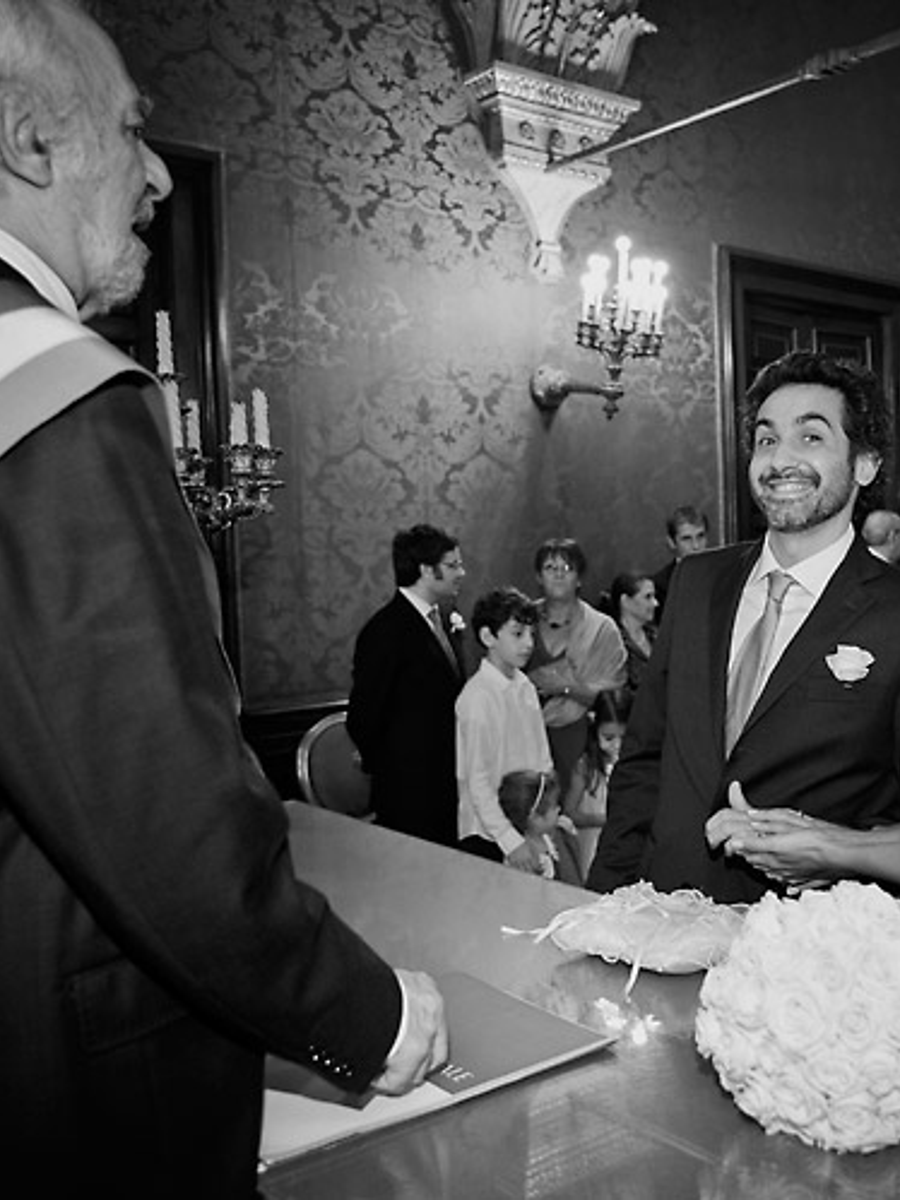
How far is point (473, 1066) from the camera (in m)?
1.384
